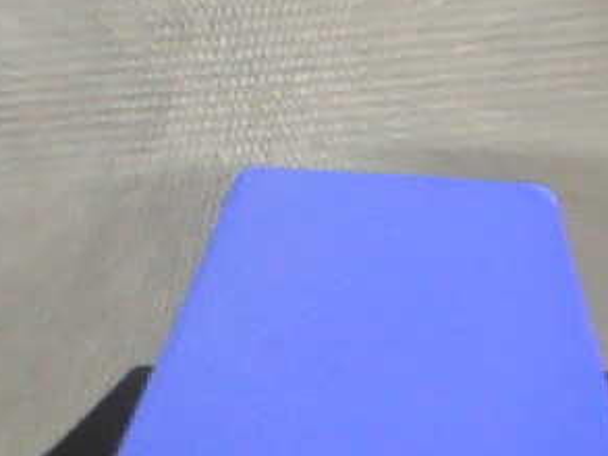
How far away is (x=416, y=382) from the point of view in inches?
3.79

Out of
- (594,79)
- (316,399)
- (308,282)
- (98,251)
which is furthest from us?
(98,251)

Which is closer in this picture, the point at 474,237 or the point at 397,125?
the point at 474,237

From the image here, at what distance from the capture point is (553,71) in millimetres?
201

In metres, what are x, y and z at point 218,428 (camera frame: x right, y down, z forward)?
(-0.007, 0.017, 0.091)

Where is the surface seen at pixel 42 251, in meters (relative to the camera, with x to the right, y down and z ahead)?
(-0.055, 0.005, 0.223)

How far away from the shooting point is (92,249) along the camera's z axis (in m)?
0.221

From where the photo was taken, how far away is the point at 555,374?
0.098 m

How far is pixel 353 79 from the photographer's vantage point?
0.205 m

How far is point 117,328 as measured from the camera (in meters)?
0.226

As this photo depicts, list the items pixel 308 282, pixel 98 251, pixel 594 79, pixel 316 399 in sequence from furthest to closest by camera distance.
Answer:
1. pixel 98 251
2. pixel 594 79
3. pixel 308 282
4. pixel 316 399

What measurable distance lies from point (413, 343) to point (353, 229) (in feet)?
0.091

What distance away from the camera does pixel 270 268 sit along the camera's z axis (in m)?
0.117

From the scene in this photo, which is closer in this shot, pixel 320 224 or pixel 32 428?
pixel 320 224

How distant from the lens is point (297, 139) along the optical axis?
8.20 inches

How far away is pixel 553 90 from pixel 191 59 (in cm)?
7.3

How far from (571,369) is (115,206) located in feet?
0.449

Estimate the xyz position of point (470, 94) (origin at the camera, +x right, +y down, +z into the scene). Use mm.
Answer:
(33, -27, 204)

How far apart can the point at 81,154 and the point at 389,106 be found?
0.064 metres

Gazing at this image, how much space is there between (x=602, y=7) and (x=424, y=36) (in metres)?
0.035

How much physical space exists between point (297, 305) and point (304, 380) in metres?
0.014

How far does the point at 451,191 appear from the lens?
14.2 centimetres

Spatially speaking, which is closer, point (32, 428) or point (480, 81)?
point (480, 81)
